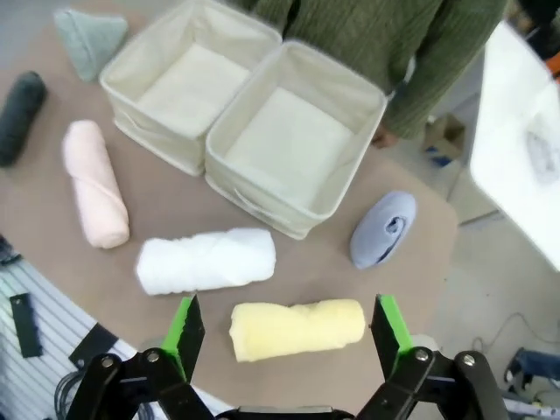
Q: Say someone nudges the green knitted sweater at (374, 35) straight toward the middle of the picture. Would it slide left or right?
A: left
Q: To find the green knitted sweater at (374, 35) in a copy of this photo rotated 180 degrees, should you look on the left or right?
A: left
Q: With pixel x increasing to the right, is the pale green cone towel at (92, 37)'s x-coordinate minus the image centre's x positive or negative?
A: negative
